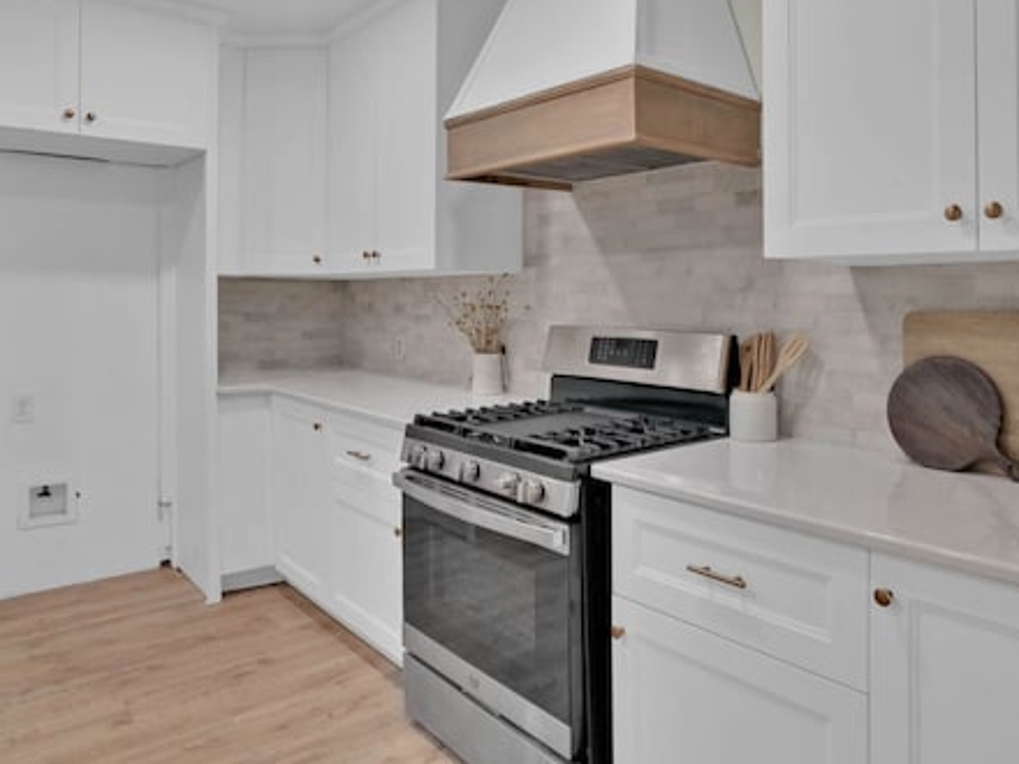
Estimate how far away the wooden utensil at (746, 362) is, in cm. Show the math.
Endpoints: (750, 335), (746, 391)
Real size ≈ 15.8 cm
Size in the image = √((750 − 746)² + (391 − 335)²) = 56 px
Focal length ≈ 830 px
Depth = focal length × real size ÷ size in the image = 830 × 15.8 ÷ 56 = 234.2 cm
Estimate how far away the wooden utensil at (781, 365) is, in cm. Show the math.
Endpoints: (805, 337), (757, 390)
Real size ≈ 18.6 cm
Size in the image = √((805 − 757)² + (390 − 337)²) = 72 px
Depth = focal length × real size ÷ size in the image = 830 × 18.6 ÷ 72 = 214.4 cm
